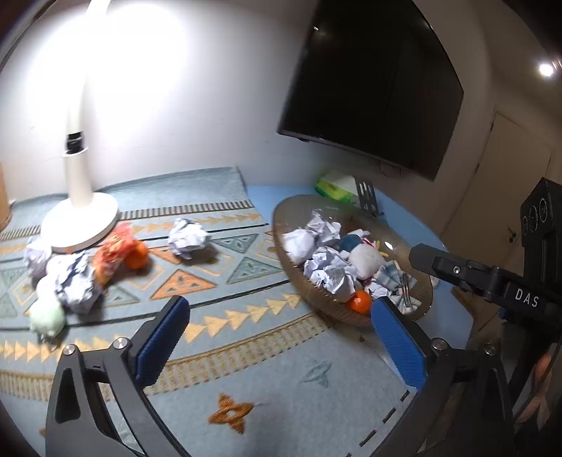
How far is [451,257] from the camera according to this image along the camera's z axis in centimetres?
10.6

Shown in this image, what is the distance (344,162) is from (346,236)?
1.336 ft

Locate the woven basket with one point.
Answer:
[281, 225]

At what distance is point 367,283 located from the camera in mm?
278

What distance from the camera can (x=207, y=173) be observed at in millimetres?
435

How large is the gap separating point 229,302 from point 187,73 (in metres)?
0.393

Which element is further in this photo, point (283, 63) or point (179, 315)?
point (283, 63)

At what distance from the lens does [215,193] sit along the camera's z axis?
0.434m

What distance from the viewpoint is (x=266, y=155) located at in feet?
1.611

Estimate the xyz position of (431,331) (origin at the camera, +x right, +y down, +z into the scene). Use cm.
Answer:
(26.4, 16.8, 27.8)

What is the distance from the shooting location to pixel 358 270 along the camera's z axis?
275 mm

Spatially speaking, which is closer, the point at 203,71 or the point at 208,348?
the point at 208,348

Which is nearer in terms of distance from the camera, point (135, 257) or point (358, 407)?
point (358, 407)

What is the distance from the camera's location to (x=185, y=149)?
0.383 metres

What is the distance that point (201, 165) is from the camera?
1.385 ft

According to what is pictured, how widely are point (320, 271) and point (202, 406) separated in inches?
7.04

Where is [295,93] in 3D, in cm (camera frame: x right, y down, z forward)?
(3.0, -24.5, 31.8)

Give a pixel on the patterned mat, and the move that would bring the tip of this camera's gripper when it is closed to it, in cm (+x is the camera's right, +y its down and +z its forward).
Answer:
[245, 351], offset (-3.4, 8.6, 6.9)

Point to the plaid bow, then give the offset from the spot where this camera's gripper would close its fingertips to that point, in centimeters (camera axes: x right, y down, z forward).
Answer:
(397, 281), offset (16.5, 3.0, 13.1)

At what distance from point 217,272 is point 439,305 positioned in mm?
432
